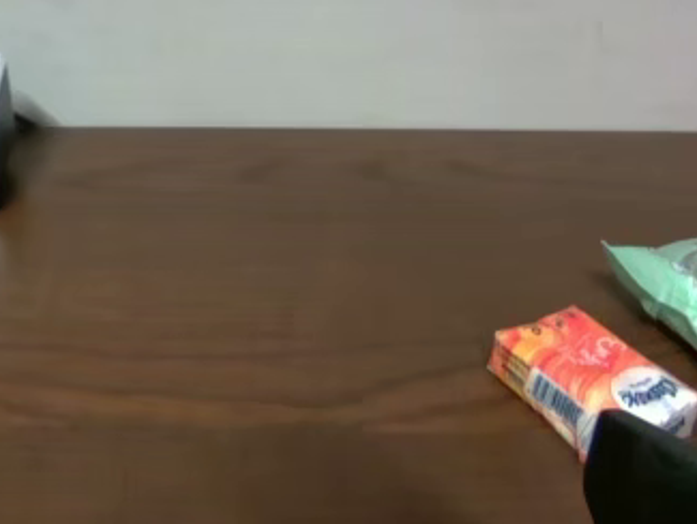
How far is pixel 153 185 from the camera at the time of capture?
1.658ft

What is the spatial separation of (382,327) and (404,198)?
152 mm

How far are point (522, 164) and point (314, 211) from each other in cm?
19.1

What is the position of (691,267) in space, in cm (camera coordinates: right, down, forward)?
(17.8, 0.2, 40.8)

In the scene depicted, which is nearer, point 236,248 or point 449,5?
point 236,248

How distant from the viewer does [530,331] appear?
0.360 m

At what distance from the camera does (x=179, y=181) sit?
0.512m

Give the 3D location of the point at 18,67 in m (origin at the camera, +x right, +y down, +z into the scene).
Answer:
(-0.275, -0.163, 0.539)

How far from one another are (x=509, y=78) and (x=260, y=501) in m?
0.444

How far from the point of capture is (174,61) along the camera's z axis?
55.6cm

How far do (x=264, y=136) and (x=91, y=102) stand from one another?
153mm

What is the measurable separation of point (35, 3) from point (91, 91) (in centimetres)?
8.4

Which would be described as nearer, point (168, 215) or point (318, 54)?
point (168, 215)

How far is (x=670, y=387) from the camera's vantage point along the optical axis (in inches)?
13.01

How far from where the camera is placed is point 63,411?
31.3 cm

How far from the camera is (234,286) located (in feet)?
1.344

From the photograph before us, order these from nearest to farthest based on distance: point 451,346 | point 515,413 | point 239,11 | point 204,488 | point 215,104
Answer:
point 204,488
point 515,413
point 451,346
point 239,11
point 215,104

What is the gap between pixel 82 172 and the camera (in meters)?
0.512

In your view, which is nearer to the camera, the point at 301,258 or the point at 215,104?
the point at 301,258

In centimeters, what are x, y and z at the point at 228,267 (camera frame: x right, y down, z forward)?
(-7.5, 0.3, 42.6)

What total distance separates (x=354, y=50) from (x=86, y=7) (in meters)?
0.220

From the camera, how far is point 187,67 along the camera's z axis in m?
0.562

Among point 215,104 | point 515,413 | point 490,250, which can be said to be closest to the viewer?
point 515,413
